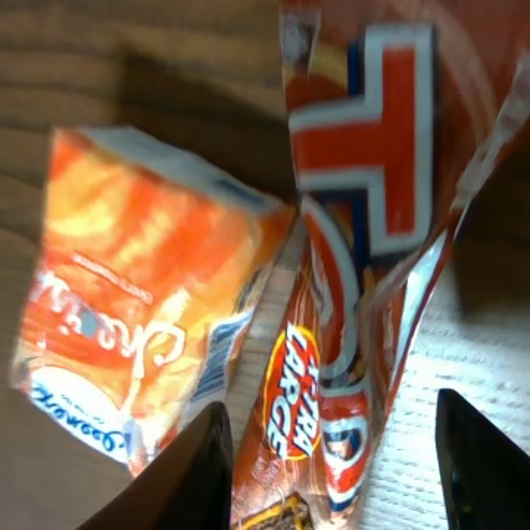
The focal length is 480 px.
When handing tools across in bottom-to-top image order, which of the glossy red snack packet at pixel [418, 75] or the orange snack packet at pixel [164, 237] passes over last?
The glossy red snack packet.
Slicing the image top to bottom at a point between the orange snack packet at pixel [164, 237] and the glossy red snack packet at pixel [418, 75], would the orange snack packet at pixel [164, 237] be in the left or right half?
Left.
If I drag the glossy red snack packet at pixel [418, 75] straight toward the orange snack packet at pixel [164, 237], which way does it move in the image, right or left?
Left.
